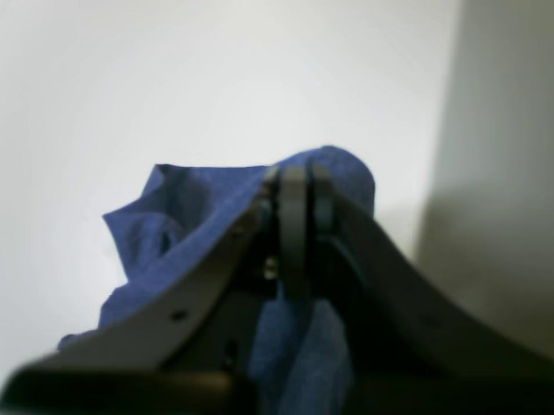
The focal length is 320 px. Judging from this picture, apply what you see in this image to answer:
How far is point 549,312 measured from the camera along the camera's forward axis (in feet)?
0.724

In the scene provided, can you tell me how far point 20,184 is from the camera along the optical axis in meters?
0.274

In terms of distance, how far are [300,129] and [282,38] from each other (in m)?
0.088

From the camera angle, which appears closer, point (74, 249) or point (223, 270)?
point (223, 270)

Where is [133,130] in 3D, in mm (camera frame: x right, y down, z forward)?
(-119, -65, 275)

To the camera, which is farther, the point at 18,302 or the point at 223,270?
the point at 18,302

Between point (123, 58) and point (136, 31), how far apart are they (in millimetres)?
29

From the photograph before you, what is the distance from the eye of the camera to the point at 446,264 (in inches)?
9.19

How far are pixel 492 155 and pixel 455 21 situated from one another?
0.130 metres

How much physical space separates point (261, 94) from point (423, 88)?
139 mm

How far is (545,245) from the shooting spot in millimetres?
231

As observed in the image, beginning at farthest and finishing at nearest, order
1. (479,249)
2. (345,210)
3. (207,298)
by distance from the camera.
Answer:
(479,249), (345,210), (207,298)

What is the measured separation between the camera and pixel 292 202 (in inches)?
3.56

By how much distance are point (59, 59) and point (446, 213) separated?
360mm

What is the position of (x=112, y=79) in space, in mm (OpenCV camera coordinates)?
(-142, -111, 287)

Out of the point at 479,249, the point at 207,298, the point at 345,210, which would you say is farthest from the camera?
the point at 479,249

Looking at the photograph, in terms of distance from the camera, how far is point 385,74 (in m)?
0.267

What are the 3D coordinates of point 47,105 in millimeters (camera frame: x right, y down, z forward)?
(-196, -88, 287)

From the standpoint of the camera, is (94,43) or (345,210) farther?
(94,43)

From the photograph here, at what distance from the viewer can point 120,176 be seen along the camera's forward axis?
26.8 centimetres

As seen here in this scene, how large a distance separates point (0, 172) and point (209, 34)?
210 millimetres

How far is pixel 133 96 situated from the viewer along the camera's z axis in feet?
0.924

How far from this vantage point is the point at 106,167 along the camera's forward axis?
27.0cm
